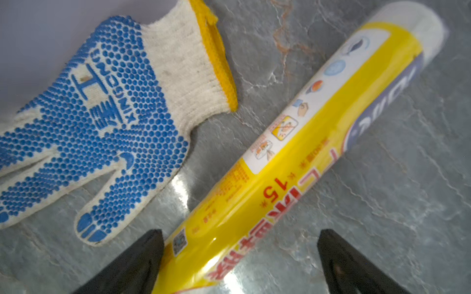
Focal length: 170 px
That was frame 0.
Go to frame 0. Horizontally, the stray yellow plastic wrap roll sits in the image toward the right.
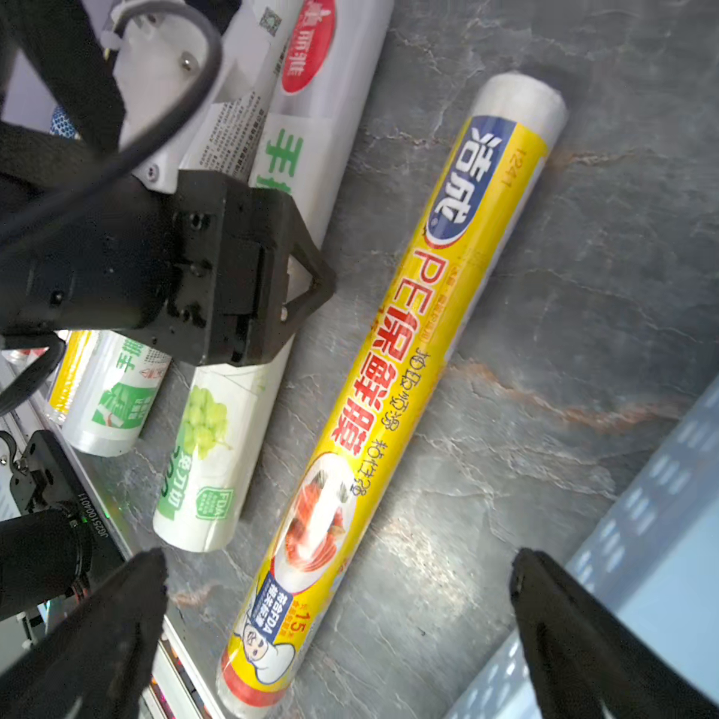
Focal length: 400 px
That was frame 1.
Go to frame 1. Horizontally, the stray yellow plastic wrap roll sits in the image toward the right.
